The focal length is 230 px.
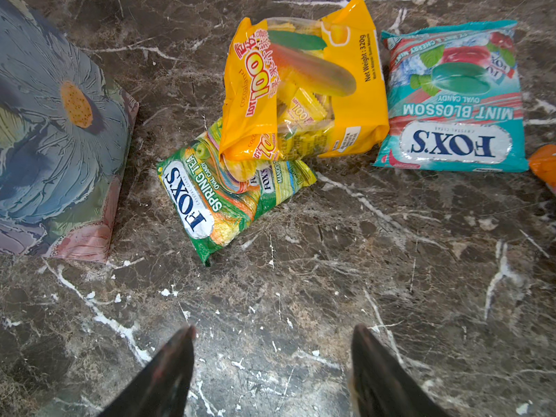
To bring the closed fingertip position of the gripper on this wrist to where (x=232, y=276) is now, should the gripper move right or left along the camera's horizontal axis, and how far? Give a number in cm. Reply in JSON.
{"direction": "left", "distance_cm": 4.8}

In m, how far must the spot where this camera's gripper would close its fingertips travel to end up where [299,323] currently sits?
0.162

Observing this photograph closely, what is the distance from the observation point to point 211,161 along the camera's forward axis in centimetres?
25.5

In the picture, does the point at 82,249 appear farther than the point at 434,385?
Yes

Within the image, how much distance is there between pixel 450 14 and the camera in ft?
0.911

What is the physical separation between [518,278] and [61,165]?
0.420 metres

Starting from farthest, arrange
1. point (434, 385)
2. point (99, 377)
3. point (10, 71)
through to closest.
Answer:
point (99, 377), point (434, 385), point (10, 71)

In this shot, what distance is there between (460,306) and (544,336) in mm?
66

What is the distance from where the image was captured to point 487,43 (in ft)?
0.752

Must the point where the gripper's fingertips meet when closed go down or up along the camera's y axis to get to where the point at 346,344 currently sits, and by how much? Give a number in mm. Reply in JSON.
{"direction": "down", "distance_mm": 76}

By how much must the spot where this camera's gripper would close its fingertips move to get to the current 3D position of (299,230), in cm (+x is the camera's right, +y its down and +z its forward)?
(2.7, -2.7, 16.5)

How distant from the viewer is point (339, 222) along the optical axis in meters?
0.254

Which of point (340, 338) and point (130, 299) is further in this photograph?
point (130, 299)

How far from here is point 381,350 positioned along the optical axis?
0.078 m

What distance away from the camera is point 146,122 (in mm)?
318

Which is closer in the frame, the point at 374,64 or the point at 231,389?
the point at 374,64

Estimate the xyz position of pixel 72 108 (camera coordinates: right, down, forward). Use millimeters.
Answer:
(-180, -82, 197)

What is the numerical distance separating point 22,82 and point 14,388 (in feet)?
1.128

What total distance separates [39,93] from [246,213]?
18.7 cm

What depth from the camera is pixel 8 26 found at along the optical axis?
157mm

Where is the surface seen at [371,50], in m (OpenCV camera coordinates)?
(0.084, -0.134, 0.211)

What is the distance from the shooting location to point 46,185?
19.1 centimetres

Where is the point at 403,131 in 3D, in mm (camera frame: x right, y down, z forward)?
(120, -69, 226)

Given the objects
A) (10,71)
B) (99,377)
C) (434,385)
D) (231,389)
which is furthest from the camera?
(99,377)

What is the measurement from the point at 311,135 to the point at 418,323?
0.638 feet

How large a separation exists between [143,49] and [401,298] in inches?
18.03

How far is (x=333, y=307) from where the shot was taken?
24.0 cm
